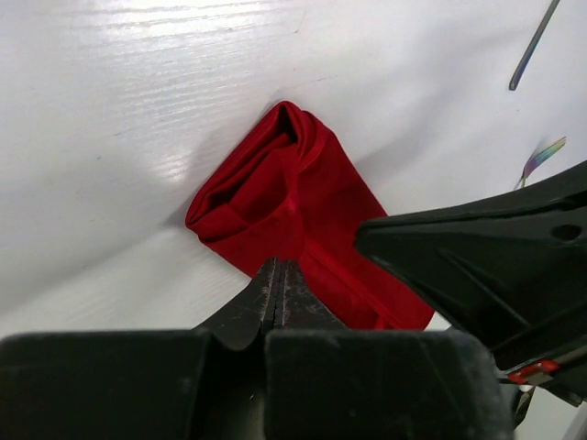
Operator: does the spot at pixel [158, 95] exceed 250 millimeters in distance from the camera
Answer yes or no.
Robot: no
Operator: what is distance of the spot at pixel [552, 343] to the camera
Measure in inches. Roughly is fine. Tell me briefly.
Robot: Along the camera's viewing axis, the spot at pixel [552, 343] is 6 inches out.
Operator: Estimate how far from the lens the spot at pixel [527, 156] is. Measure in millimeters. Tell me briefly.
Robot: In this image, the depth of the spot at pixel [527, 156] is roughly 405 millimeters.
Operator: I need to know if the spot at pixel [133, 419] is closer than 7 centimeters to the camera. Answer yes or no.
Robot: yes
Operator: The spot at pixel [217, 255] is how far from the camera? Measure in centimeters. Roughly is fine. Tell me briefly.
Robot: Relative to the camera, the spot at pixel [217, 255] sits at a depth of 19 centimeters.
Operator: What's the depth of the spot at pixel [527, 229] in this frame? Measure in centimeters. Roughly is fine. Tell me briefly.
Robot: The distance from the camera to the spot at pixel [527, 229] is 13 centimeters.
